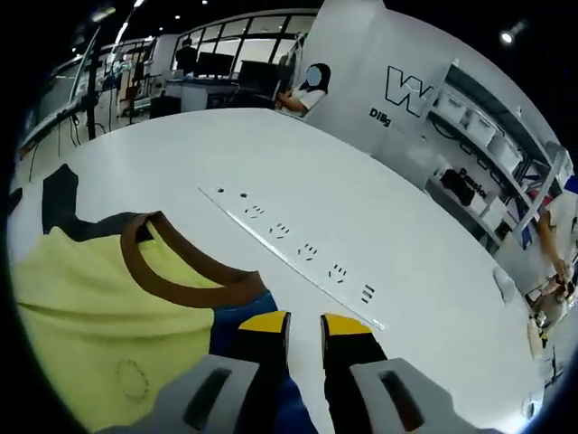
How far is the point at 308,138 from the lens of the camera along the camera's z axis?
0.564 m

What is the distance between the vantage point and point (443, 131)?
4.856 feet

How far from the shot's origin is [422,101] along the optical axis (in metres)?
1.461

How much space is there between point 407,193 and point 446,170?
4.335 feet

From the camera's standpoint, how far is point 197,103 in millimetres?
1436

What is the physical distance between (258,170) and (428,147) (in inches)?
63.95

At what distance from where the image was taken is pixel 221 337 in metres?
0.114

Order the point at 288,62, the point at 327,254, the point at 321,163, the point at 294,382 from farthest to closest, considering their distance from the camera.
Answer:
1. the point at 288,62
2. the point at 321,163
3. the point at 327,254
4. the point at 294,382

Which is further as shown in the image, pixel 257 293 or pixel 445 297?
pixel 445 297

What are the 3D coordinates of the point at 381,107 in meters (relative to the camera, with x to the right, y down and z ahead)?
(0.924, -1.383, 1.748)

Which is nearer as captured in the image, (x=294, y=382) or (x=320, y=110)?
(x=294, y=382)

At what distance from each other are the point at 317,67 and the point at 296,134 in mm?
1422

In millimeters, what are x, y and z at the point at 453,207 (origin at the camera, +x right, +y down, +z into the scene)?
(1620, -205, 1548)

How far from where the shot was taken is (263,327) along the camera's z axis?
0.271 feet

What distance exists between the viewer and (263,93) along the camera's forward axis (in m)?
1.802

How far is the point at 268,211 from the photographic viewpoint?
247mm

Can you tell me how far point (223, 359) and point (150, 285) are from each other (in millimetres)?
105

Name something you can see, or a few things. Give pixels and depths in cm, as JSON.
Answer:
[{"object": "seated person", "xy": [302, 90], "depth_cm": 146.8}]
